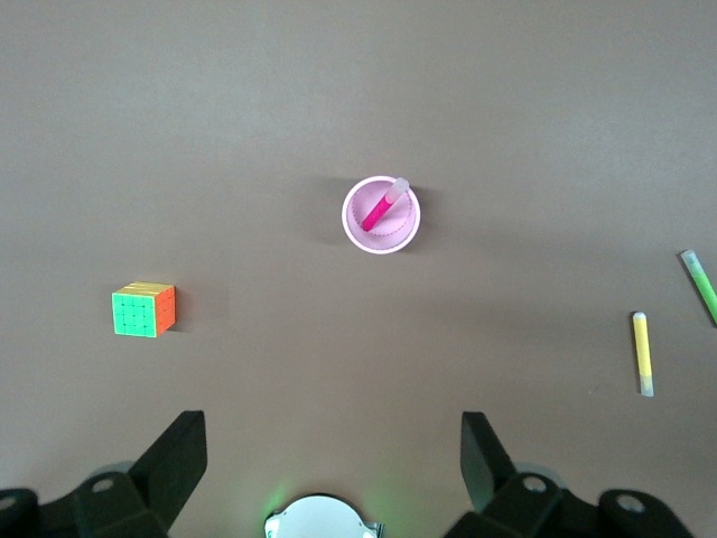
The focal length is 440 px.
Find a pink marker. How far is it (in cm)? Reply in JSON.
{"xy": [399, 187], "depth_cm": 49.0}
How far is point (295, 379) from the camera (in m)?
0.67
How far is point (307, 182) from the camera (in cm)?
59.1
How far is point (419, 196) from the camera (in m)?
0.59
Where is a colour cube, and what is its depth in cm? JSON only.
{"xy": [142, 307], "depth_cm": 58.5}
